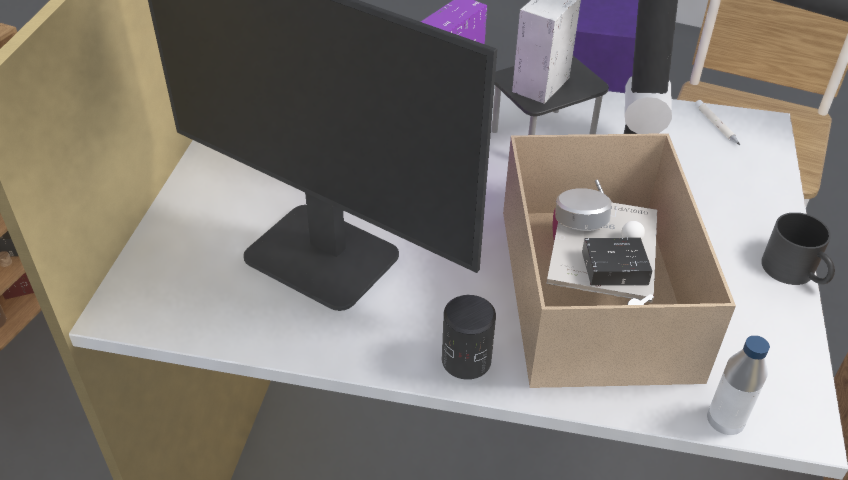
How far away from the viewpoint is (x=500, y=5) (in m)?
4.003

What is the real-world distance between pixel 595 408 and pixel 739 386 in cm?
20.3

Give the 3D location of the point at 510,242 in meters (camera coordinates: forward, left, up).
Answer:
(1.479, -0.143, -0.004)

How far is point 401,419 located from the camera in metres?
2.389

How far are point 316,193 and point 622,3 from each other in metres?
1.590

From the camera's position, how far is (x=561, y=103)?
1.592 metres

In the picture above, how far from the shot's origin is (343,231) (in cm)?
145.6

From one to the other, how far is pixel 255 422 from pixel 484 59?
1596 mm

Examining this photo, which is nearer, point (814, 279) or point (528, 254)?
point (528, 254)

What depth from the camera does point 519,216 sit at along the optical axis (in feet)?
4.496

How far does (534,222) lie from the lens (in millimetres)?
1549

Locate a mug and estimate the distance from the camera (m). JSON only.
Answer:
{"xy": [794, 257], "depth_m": 1.415}

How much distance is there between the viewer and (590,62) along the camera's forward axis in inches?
101.64

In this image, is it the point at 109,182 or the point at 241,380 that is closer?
the point at 109,182

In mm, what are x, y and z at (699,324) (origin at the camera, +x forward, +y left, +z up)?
(1212, -374, -115)

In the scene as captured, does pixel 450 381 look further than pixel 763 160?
No

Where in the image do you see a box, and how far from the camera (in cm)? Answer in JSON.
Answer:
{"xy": [616, 261], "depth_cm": 127.9}

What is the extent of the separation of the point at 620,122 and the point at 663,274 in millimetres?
423

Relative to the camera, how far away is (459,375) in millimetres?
1297
